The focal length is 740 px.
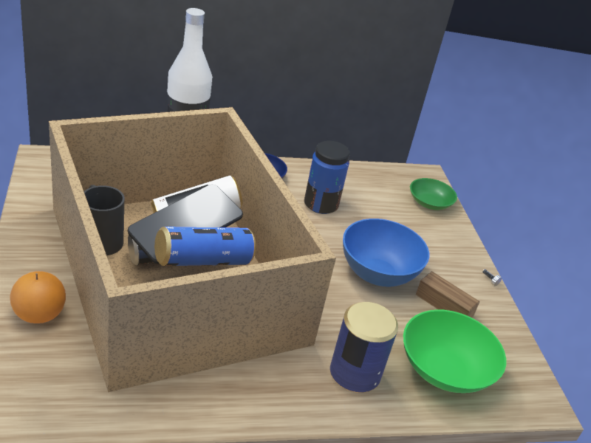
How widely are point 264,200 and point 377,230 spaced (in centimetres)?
23.0

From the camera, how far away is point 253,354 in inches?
40.66

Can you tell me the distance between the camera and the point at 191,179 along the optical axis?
4.243 feet

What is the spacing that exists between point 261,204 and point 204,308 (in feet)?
0.88

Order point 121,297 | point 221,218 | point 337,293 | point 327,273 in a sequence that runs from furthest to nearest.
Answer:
point 337,293 → point 221,218 → point 327,273 → point 121,297

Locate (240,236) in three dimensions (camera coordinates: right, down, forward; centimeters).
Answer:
(-7.7, 2.1, 103.3)

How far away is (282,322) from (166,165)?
1.279ft

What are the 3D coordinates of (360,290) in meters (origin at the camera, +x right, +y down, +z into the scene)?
(0.104, 0.112, 1.190)

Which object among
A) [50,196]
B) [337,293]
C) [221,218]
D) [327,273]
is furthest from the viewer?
[50,196]

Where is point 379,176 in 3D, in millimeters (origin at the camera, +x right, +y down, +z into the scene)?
(167, -89, 1469)

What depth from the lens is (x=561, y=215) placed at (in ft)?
9.06

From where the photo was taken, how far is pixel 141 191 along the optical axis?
4.148 ft

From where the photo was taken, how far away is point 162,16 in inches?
57.18

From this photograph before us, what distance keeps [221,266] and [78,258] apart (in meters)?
0.24

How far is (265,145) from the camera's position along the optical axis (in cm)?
167.6

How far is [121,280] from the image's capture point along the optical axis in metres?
1.12

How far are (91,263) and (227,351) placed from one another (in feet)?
0.71

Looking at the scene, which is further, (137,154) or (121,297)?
(137,154)

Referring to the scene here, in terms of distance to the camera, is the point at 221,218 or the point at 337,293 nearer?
the point at 221,218

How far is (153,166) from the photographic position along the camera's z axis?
1.24 meters

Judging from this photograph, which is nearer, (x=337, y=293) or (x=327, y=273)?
(x=327, y=273)

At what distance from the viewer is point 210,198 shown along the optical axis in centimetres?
110.1

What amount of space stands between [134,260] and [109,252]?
5.1 cm
